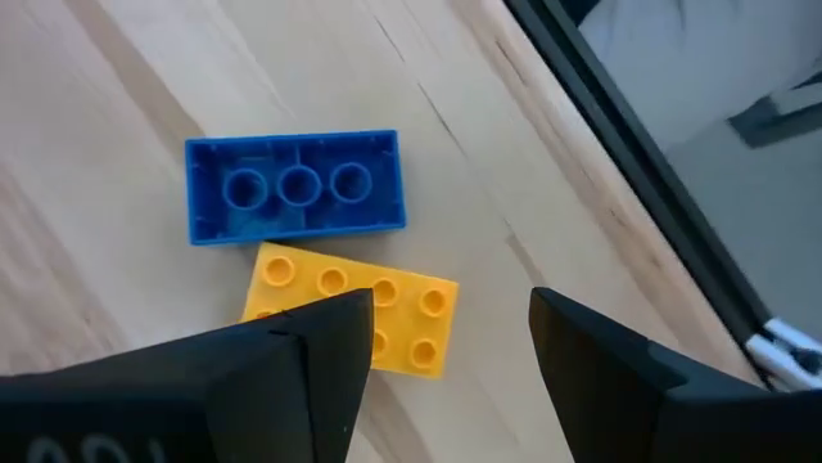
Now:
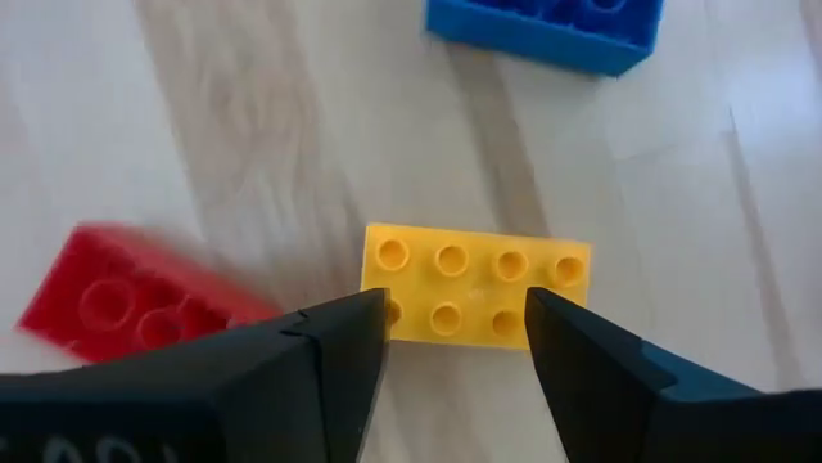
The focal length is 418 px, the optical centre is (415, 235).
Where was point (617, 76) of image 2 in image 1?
[397, 232]
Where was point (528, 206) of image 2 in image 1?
hidden
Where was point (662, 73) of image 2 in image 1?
[438, 212]
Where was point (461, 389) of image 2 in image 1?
out of view
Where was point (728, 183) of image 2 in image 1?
[525, 284]
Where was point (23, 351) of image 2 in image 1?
out of view
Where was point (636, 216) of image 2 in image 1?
[457, 342]
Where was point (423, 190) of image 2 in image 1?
hidden
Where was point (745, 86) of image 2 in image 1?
[511, 199]
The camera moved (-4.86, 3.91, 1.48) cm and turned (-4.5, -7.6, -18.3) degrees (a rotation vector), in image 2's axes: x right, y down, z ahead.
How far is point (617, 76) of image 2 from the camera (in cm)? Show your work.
Match in image 1: (397, 232)
Lens distortion: small
Without the rotation = (397, 232) rotated by (4.5, 7.6, 18.3) degrees = (459, 203)
Shift in x = 459 - 617 = -158 px
Pixels from centre = 459 - 415 = 44 px
Depth = (focal length · move right - pixels from centre · move ahead) / shift = (418 · (-4.86) - 44 · 1.48) / (-158) = (-2031.48 - 65.12) / (-158) = -2096.6 / (-158) = 13.3 cm
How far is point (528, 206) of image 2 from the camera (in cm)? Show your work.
Match in image 1: hidden, so can't triangulate
Depth ≈ 13.3 cm
